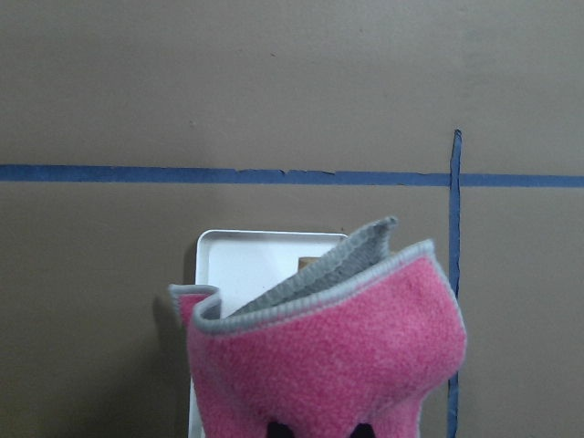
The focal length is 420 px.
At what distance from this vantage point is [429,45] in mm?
314

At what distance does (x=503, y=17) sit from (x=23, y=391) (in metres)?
0.423

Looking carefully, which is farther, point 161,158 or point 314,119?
point 314,119

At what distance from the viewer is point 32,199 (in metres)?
0.247

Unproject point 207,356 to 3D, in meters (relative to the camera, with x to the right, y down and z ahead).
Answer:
(-0.028, 0.045, 0.141)

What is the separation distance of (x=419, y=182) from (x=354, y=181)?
0.171 feet

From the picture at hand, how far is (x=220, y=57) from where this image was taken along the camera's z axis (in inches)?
10.77

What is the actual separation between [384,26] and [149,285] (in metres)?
0.241

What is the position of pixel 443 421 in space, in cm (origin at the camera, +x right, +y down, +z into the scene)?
(11.8, 15.5, 32.9)

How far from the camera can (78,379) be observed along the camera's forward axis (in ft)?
0.844

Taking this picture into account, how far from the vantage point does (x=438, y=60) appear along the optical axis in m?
0.316

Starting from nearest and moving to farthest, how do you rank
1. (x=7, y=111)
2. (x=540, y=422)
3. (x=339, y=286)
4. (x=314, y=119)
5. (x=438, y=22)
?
(x=339, y=286) < (x=7, y=111) < (x=314, y=119) < (x=438, y=22) < (x=540, y=422)

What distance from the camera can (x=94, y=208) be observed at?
10.10 inches

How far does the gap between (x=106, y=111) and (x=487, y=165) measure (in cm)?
27.6

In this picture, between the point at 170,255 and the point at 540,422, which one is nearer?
the point at 170,255

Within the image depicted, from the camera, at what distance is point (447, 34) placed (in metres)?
0.318

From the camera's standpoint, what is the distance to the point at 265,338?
0.129m

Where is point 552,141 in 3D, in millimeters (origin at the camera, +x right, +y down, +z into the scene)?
(213, -65, 348)

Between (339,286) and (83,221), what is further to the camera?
(83,221)

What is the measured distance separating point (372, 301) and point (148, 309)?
180 millimetres

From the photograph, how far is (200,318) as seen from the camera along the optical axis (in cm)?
14.7

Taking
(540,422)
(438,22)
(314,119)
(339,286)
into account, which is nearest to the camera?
(339,286)

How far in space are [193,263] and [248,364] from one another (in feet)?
0.496
